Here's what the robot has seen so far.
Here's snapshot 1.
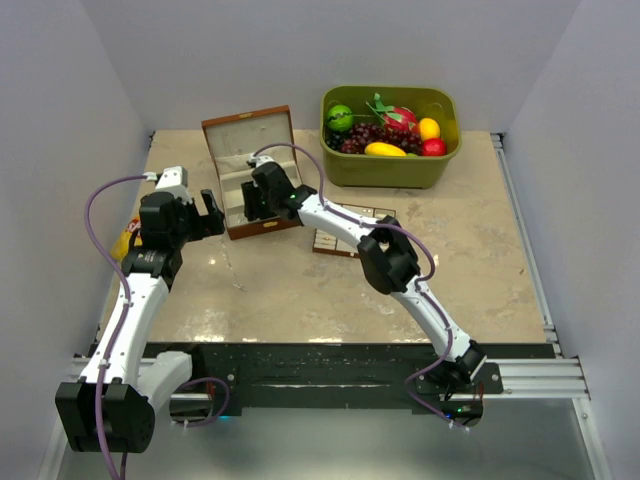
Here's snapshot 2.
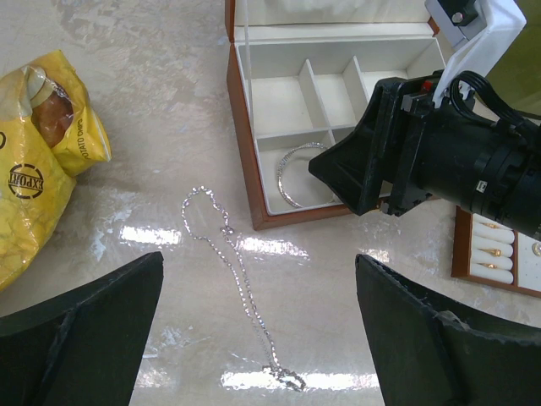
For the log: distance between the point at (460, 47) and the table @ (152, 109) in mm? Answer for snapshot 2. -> 277
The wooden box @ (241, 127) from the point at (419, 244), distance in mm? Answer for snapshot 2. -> 233
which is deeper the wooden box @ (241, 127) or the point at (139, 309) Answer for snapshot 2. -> wooden box @ (241, 127)
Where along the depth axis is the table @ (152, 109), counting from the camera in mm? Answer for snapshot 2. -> 338
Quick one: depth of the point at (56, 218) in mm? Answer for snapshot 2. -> 247
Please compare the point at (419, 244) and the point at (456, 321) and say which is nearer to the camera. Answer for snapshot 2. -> point at (456, 321)
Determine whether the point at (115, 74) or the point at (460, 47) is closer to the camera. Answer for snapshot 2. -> point at (460, 47)
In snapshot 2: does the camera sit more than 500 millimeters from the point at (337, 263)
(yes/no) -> no
